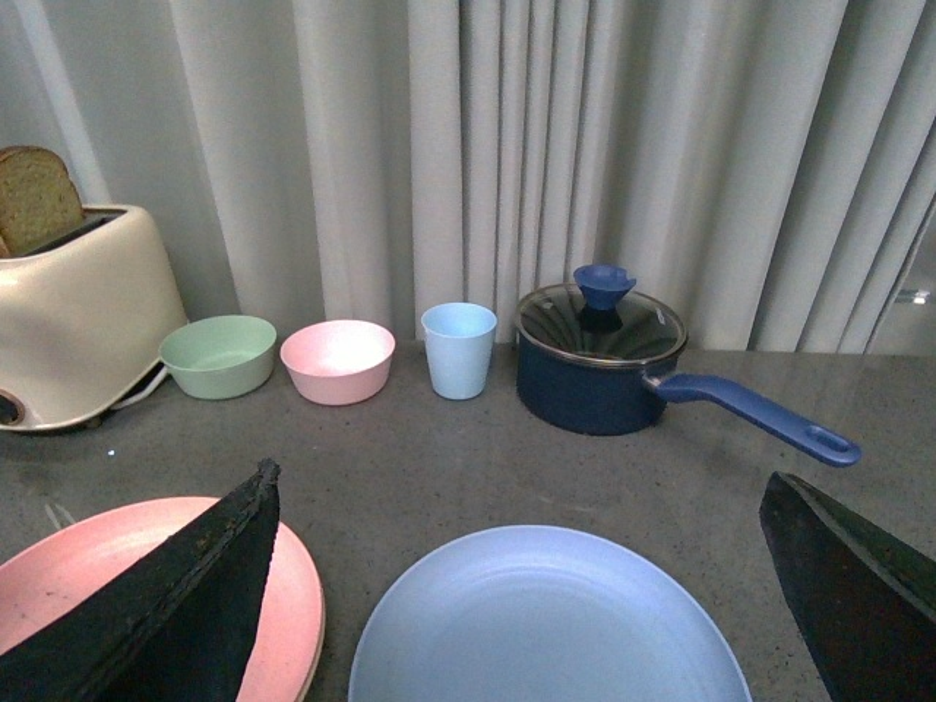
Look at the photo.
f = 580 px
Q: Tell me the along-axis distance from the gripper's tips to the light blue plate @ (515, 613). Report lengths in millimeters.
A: approx. 173mm
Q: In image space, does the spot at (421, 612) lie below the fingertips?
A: yes
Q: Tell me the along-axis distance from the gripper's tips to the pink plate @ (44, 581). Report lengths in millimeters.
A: approx. 176mm
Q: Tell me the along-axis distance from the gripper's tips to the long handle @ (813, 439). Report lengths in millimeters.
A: approx. 256mm
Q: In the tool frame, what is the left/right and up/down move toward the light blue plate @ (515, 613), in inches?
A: 0.9in to the right; 10.7in down
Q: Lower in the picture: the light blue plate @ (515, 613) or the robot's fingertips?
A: the light blue plate @ (515, 613)
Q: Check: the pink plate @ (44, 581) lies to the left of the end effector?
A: yes
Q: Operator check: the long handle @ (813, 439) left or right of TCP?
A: right
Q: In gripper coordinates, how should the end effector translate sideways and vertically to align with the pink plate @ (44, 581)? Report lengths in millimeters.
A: 285mm to the left; 245mm down
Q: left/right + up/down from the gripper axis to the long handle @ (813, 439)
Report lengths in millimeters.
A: 240mm to the right; 189mm down
